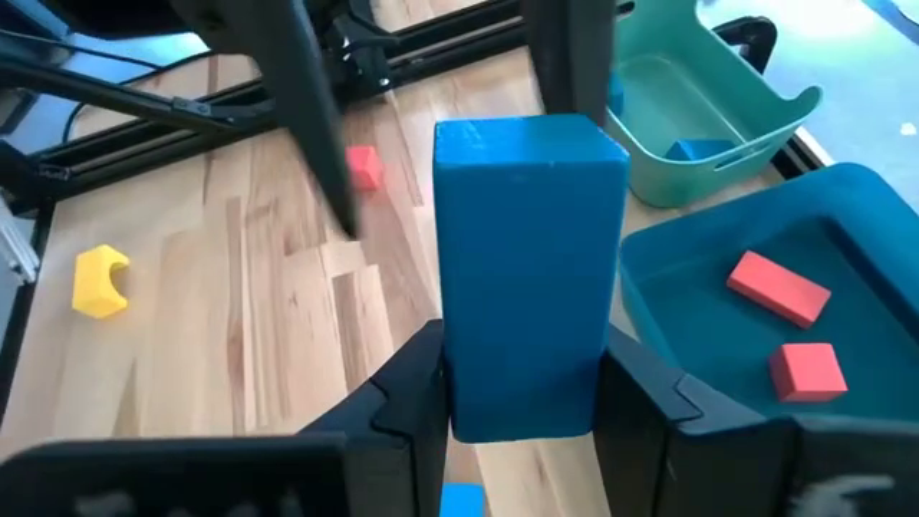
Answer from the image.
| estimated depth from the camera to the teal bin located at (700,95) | 45.0 centimetres |
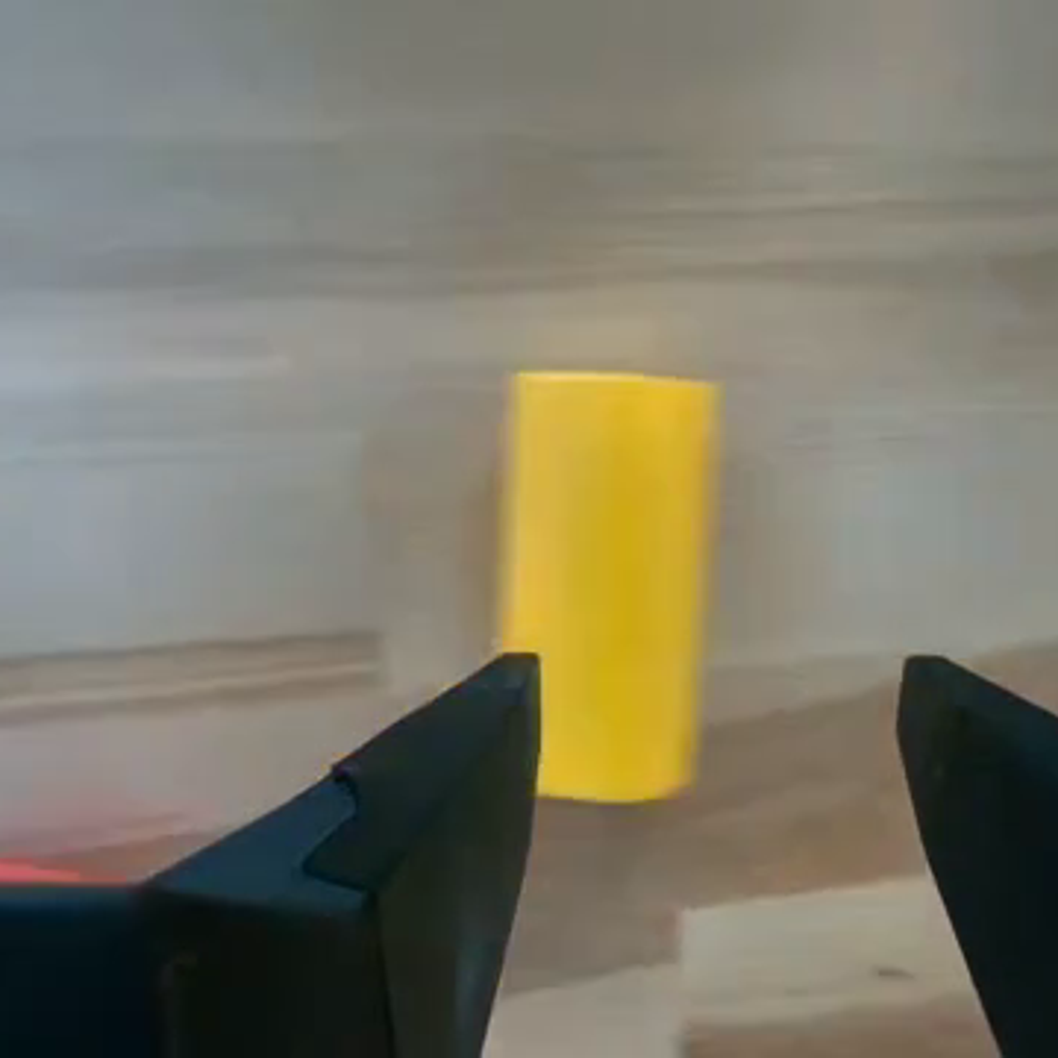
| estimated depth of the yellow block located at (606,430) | 13.2 centimetres |
